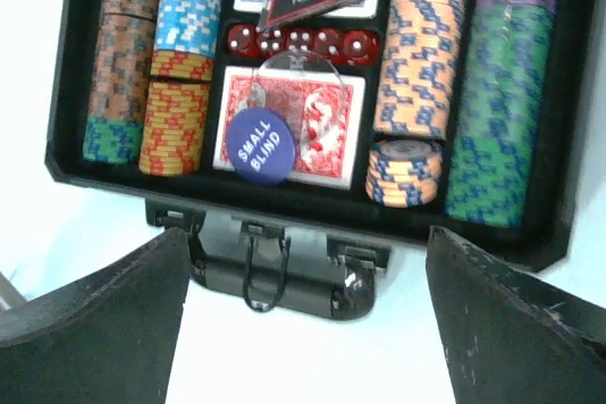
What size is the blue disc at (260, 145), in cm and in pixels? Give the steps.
Real size: about 4.6 cm
Endpoints: (260, 108), (260, 184)
Size in the image = 184 - 108 = 76 px
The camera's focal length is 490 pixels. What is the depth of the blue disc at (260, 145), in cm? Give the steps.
Distance = focal length * real size / size in the image = 490 * 4.6 / 76 = 29.7 cm
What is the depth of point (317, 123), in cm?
28.7
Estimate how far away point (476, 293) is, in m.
0.106
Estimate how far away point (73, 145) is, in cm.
33.1
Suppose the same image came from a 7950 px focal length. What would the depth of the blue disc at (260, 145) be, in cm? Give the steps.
Distance = focal length * real size / size in the image = 7950 * 4.6 / 76 = 481.2 cm
